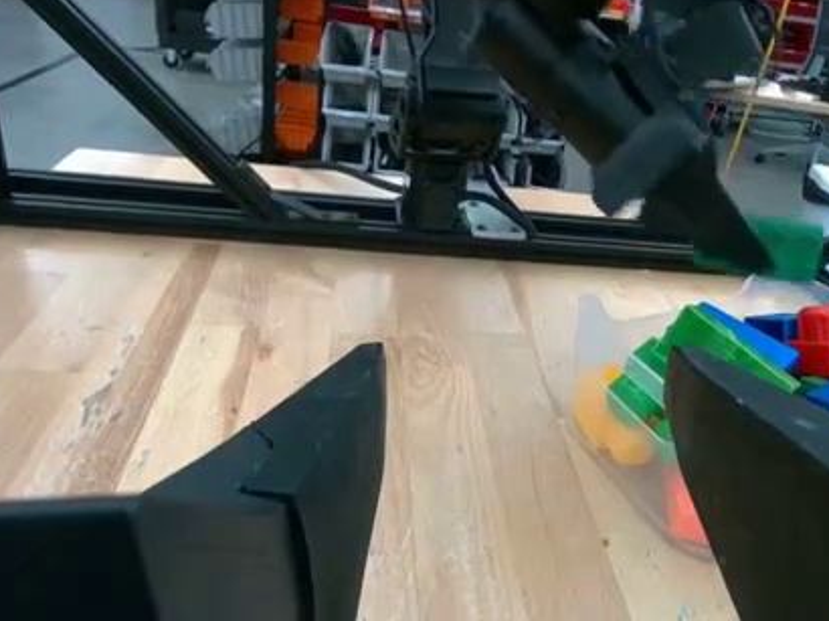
Which direction and how far sideways to align the fingertips with the blue brick at x=779, y=355? Use centimetres. Roughly is fine. Answer: 16 to the right
The blue brick at x=779, y=355: how far in front of the fingers, along the direction the hand points? Use centimetres. Roughly is fine. Answer: 22
